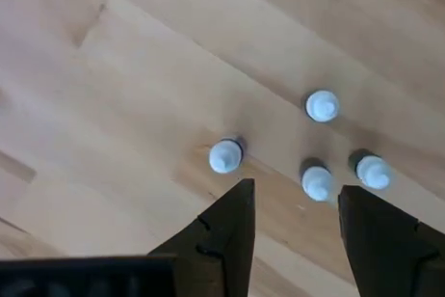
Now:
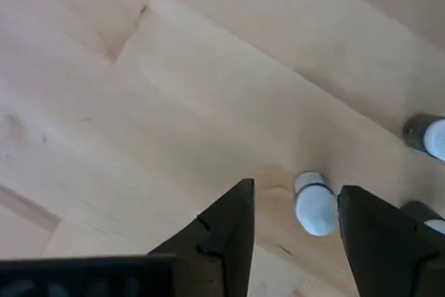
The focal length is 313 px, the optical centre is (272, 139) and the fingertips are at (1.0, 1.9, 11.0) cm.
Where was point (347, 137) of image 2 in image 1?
[259, 108]
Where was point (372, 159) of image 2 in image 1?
[279, 125]
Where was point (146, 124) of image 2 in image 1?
[106, 98]
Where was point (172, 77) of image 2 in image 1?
[125, 61]
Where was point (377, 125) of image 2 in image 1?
[282, 99]
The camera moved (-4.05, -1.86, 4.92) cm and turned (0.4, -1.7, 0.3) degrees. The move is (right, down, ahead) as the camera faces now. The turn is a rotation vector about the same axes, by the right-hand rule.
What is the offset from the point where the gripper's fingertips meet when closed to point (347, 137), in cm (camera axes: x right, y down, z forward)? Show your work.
In image 1: (259, 108)
Lens distortion: small
With the camera's turn undone = (259, 108) rotated by (-0.4, 1.7, -0.3) degrees = (268, 110)
Disparity in x = 268 - 347 = -79 px
Pixels from centre = 268 - 272 = -4 px
Depth = (focal length * move right - pixels from centre * move ahead) / disparity = (313 * (-4.05) - (-4) * 4.92) / (-79) = (-1267.65 - (-19.68)) / (-79) = -1247.97 / (-79) = 15.8 cm
Right of the camera = (x - centre x) * depth / focal length = (347 - 272) * 15.8 / 313 = 3.8 cm
Down from the camera = (y - centre y) * depth / focal length = (137 - 139) * 15.8 / 313 = -0.1 cm
Offset = (right, down, depth) - fingertips = (3.8, -0.1, 15.8) - (1.0, 1.9, 11.0) = (2.8, -2.0, 4.8) cm
Between the fingers? no
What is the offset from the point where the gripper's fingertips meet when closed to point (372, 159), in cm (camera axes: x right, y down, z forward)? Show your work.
In image 1: (279, 125)
Lens distortion: small
With the camera's turn undone = (279, 125) rotated by (-0.4, 1.7, -0.3) degrees = (288, 127)
Disparity in x = 288 - 372 = -84 px
Pixels from centre = 288 - 272 = 16 px
Depth = (focal length * move right - pixels from centre * move ahead) / disparity = (313 * (-4.05) - 16 * 4.92) / (-84) = (-1267.65 - 78.72) / (-84) = -1346.37 / (-84) = 16.0 cm
Right of the camera = (x - centre x) * depth / focal length = (372 - 272) * 16.0 / 313 = 5.1 cm
Down from the camera = (y - centre y) * depth / focal length = (159 - 139) * 16.0 / 313 = 1.0 cm
Offset = (right, down, depth) - fingertips = (5.1, 1.0, 16.0) - (1.0, 1.9, 11.0) = (4.1, -0.9, 5.0) cm
Between the fingers? no
